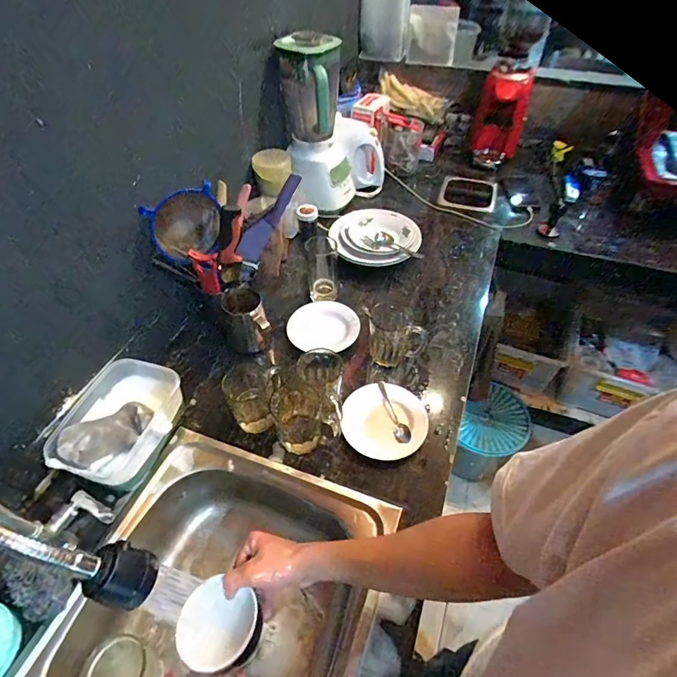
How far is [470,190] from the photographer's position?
1339 millimetres

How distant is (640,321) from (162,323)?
1.501 m

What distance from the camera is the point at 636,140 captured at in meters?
1.291

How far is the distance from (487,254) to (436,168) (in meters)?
0.471

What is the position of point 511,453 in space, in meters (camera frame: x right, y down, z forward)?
(0.578, 0.385, 1.390)

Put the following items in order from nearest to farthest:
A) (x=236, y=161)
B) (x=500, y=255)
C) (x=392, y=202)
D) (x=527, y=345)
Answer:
(x=236, y=161)
(x=500, y=255)
(x=392, y=202)
(x=527, y=345)

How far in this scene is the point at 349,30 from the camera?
1.326 m

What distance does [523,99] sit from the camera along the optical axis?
1.259 m

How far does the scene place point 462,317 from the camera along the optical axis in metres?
0.934

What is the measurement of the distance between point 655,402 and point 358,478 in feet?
1.537

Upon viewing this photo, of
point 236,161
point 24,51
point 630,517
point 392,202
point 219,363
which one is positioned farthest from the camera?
point 392,202

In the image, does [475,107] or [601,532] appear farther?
[475,107]

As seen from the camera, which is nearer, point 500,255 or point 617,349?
point 500,255

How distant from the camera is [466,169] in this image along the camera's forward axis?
4.504 feet

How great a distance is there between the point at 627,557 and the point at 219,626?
432mm

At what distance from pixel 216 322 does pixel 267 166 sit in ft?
1.310

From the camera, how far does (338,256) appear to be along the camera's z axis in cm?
95.0

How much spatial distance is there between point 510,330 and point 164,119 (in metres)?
1.277

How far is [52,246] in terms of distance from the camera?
0.675 metres

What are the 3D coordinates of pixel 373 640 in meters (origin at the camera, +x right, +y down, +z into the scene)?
(0.043, 0.378, 0.520)

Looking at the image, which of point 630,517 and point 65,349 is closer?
point 630,517

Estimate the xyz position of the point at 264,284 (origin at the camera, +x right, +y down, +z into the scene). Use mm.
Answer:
(-152, -110, 852)

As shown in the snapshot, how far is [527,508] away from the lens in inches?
14.93
